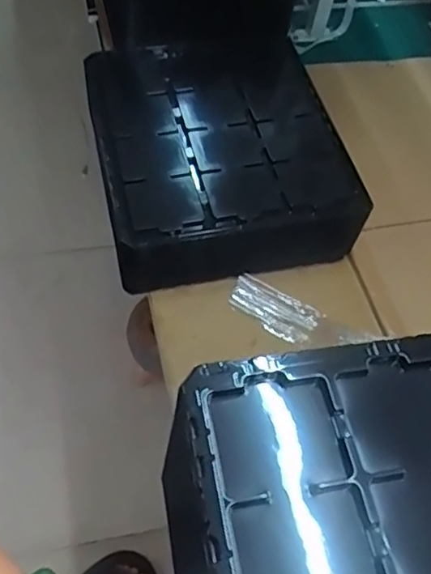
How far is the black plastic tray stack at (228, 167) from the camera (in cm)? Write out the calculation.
Edges: (113, 240), (370, 198)
Real span ~ 39.7 cm
Span in pixels = sqrt((370 - 113)**2 + (240 - 198)**2) = 260 px
Focal length ~ 590 px
Distance = focal length * real span / span in pixels = 590 * 39.7 / 260 = 90.1 cm
